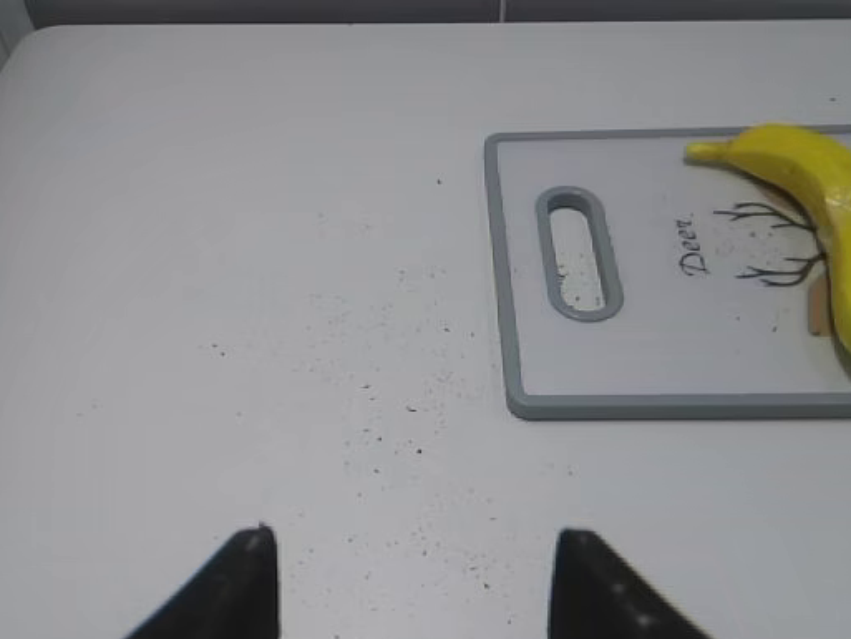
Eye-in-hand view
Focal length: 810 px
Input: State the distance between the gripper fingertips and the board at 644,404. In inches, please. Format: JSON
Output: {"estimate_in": 12.1}
